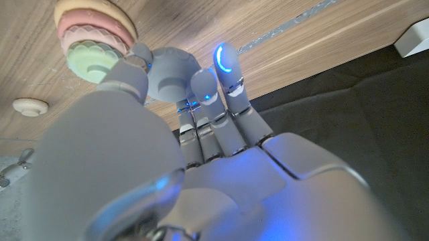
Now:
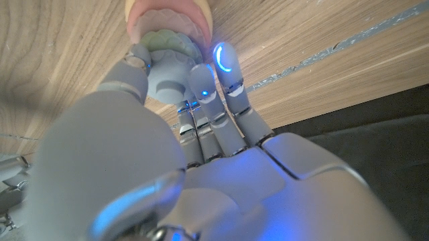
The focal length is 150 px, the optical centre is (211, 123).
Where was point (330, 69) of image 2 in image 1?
[243, 65]
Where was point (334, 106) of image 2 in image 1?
[259, 91]
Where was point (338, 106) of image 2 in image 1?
[261, 91]
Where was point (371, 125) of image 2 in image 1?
[282, 105]
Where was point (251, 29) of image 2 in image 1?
[172, 36]
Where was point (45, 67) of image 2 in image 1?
out of view
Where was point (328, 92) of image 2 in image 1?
[249, 81]
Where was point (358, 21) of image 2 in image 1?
[245, 34]
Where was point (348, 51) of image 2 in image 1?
[249, 53]
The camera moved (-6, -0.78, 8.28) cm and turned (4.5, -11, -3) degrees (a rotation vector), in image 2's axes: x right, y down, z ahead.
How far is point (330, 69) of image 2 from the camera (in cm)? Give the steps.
Match in image 1: (243, 65)
Lens distortion: small
Without the rotation = (243, 65) rotated by (-4.5, 11, 3) degrees = (276, 78)
Shift in x = 276 − 330 = -54 px
Pixels from centre = 276 − 211 = 65 px
Depth = (focal length × move right − pixels from centre × move ahead) ÷ shift = (150 × (-6) − 65 × 8.28) ÷ (-54) = (-900 − 538.2) ÷ (-54) = -1438.2 ÷ (-54) = 26.6 cm
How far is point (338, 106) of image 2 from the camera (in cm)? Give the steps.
Match in image 1: (261, 91)
Lens distortion: small
Without the rotation = (261, 91) rotated by (-4.5, 11, 3) degrees = (296, 105)
Shift in x = 296 − 338 = -42 px
Pixels from centre = 296 − 211 = 85 px
Depth = (focal length × move right − pixels from centre × move ahead) ÷ shift = (150 × (-6) − 85 × 8.28) ÷ (-42) = (-900 − 703.8) ÷ (-42) = -1603.8 ÷ (-42) = 38.2 cm
